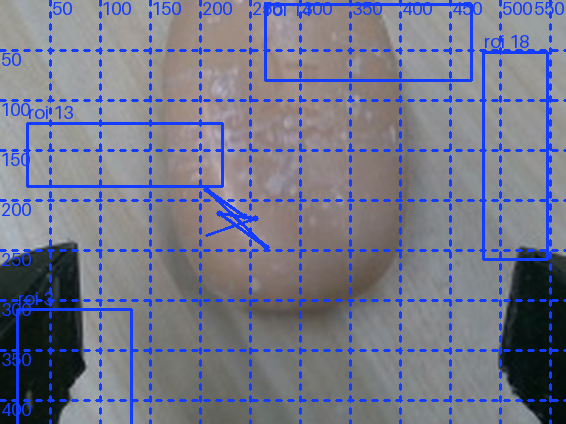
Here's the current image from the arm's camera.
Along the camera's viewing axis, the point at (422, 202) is 15 cm out.
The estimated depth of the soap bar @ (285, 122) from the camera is 13 cm.
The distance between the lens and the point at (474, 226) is 15 cm.
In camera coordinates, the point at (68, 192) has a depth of 14 cm.
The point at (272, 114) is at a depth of 13 cm.
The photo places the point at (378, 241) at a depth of 13 cm.
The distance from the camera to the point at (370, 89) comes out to 13 cm.
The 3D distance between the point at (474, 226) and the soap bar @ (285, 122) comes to 6 cm.
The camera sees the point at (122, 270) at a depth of 14 cm.
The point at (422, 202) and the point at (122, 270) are 8 cm apart.
